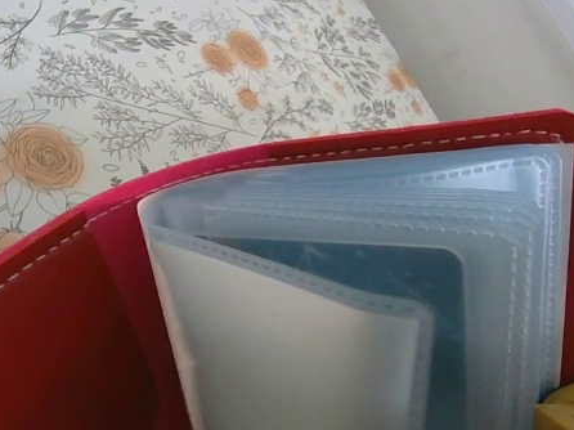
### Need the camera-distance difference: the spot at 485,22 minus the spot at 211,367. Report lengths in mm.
The spot at 485,22 is 567 mm farther back.

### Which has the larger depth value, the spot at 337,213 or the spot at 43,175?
I'd go with the spot at 43,175.

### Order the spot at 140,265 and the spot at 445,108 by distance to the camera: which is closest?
It's the spot at 140,265.

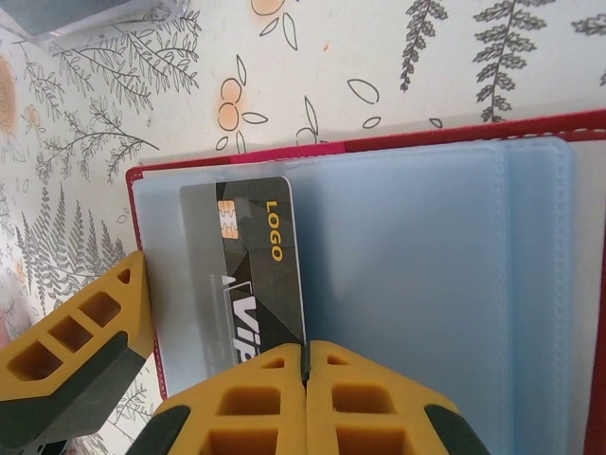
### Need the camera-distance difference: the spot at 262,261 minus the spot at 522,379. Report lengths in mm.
The spot at 262,261 is 21 mm farther back.

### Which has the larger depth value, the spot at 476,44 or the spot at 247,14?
I'd go with the spot at 247,14.

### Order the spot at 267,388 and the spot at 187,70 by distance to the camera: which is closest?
It's the spot at 267,388.

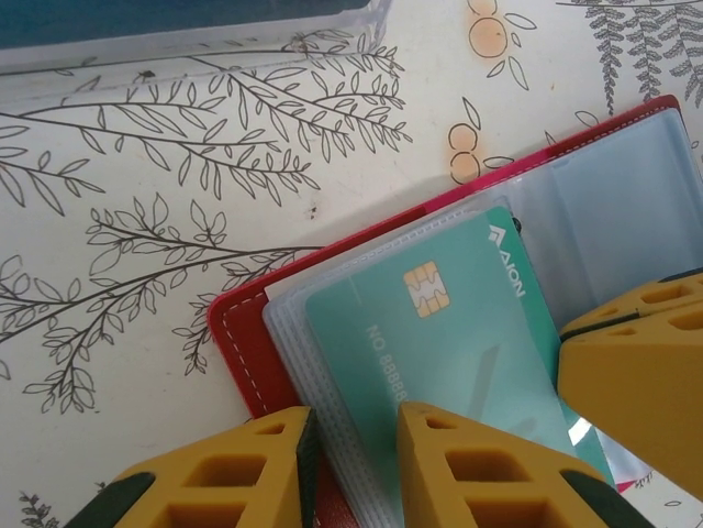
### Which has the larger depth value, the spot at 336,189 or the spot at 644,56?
I'd go with the spot at 644,56.

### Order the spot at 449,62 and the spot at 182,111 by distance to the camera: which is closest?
It's the spot at 182,111.

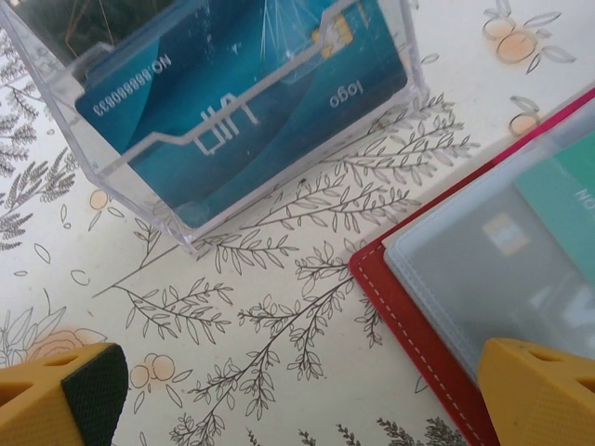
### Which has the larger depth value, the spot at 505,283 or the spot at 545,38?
I'd go with the spot at 545,38.

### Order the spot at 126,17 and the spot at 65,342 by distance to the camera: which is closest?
It's the spot at 126,17.

